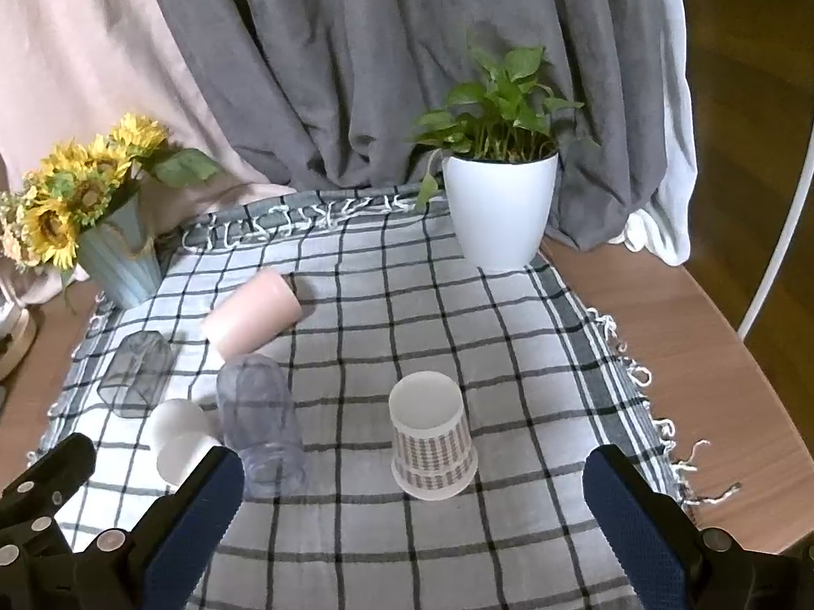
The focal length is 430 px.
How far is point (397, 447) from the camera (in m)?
0.313
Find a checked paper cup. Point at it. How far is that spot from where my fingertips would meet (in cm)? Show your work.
Where the fingertips would meet: at (416, 445), depth ≈ 12.9 cm
Checked paper cup: at (432, 438), depth ≈ 28.5 cm
Ahead = object depth − fingertip depth = 28.5 − 12.9 = 15.6 cm
Right of the fingertips ≈ 1.2 cm
Down from the fingertips ≈ 3.9 cm
Distance = √(ahead² + right² + down²) = √(15.6² + 1.2² + 3.9²) = 16.1 cm
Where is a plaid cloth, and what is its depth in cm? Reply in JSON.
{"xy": [477, 546], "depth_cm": 30.0}
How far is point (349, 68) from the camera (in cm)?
53.3
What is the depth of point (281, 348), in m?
0.478
